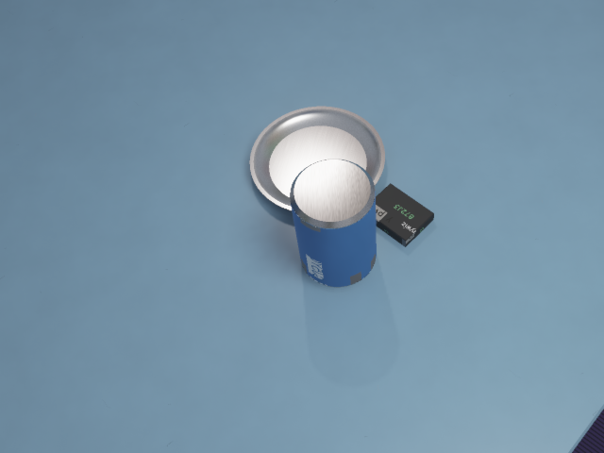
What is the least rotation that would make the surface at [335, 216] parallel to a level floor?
Around 1 deg
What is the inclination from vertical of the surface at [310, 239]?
Around 0 deg
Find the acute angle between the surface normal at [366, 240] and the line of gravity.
Around 90 deg
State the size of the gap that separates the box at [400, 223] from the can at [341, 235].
Around 13 mm
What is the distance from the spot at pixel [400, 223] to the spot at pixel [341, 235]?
Around 117 mm
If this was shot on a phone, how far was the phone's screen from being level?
Around 34 deg
